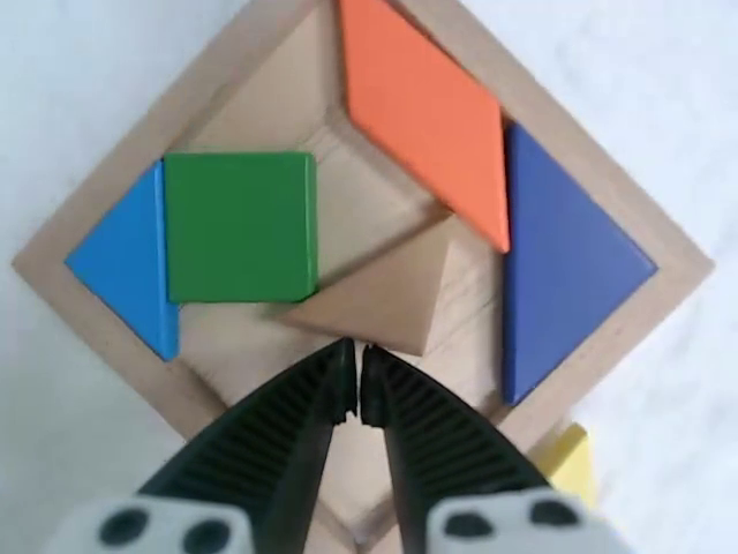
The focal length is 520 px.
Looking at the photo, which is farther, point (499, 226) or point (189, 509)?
point (499, 226)

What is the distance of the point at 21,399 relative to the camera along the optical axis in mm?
139

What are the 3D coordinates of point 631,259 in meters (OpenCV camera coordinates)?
(0.063, -0.005, 0.132)

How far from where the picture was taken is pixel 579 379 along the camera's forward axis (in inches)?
5.31

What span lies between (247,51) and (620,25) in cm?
9.1

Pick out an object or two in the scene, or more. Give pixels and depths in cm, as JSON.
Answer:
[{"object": "dark blue triangle", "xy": [565, 260], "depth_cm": 13.2}, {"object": "green square", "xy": [240, 226], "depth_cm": 13.1}, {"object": "orange parallelogram", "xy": [427, 115], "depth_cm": 13.0}, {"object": "plain wood triangle", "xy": [381, 294], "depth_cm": 13.3}, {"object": "wooden tray", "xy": [117, 186], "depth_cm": 13.3}, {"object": "light blue triangle", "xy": [128, 260], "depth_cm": 13.4}]

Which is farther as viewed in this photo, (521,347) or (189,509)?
(521,347)

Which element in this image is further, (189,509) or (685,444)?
(685,444)

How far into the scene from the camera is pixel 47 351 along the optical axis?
13.9cm

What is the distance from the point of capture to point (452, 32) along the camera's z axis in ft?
0.422

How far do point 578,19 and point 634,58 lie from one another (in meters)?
0.017

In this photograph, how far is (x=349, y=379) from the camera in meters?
0.124

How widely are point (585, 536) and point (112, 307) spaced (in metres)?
0.120

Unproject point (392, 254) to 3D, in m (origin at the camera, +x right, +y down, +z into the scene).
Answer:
(0.003, -0.006, 0.132)

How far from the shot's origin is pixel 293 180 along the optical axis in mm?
129

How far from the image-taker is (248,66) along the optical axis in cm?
13.1

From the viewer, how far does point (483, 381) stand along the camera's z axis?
0.139m

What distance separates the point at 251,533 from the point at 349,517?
0.078 meters
